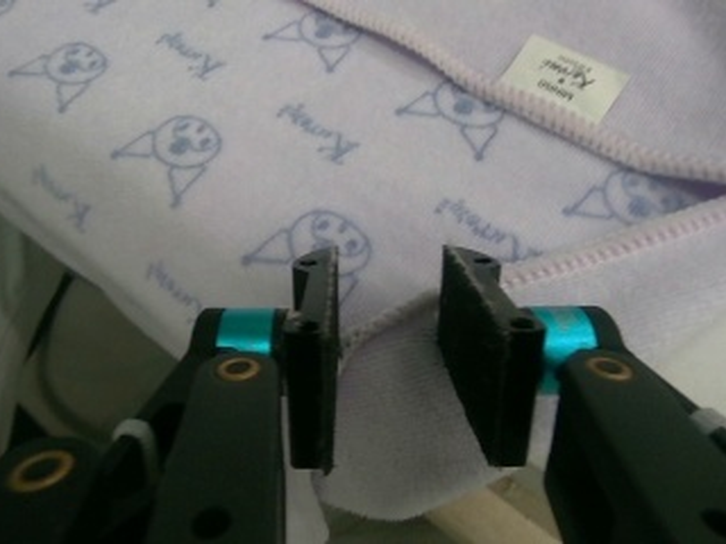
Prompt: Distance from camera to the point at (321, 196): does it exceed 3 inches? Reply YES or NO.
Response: YES

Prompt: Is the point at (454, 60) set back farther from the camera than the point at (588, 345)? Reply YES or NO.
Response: YES

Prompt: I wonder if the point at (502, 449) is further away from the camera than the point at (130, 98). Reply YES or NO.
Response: NO

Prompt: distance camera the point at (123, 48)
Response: 5.9 inches

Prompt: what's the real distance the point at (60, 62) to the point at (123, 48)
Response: 0.8 inches

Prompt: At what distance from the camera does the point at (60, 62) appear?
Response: 5.8 inches

